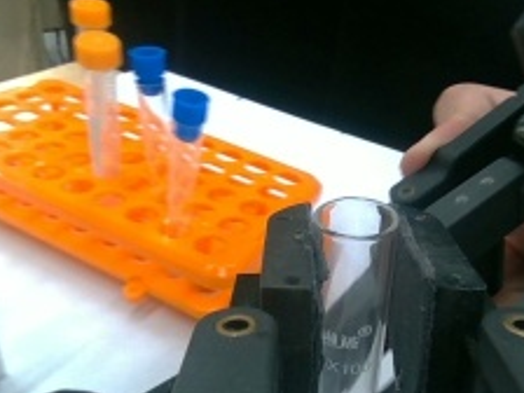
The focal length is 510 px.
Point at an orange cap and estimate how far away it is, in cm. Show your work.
Pixel: (94, 43)
Edges: (76, 50), (120, 50)
Span in pixels = 120 − 76 = 44 px
Real span ≈ 2.1 cm
Depth = focal length × real span ÷ span in pixels = 510 × 2.1 ÷ 44 = 24.3 cm
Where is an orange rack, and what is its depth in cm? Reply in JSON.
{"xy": [3, 141], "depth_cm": 31.5}
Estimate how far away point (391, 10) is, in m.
1.020
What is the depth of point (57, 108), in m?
0.372
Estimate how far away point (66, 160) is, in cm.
31.0
